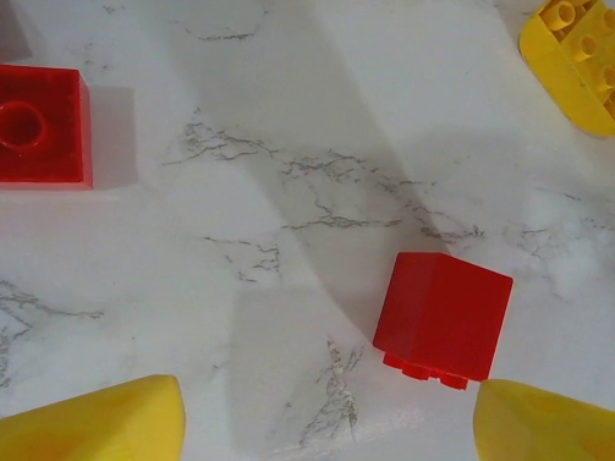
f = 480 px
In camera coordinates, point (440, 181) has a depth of 19.4 centimetres.
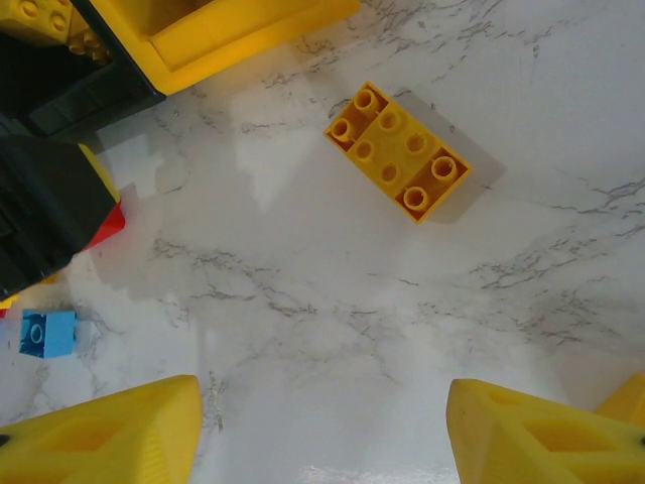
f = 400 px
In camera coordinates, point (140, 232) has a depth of 26.6 centimetres.
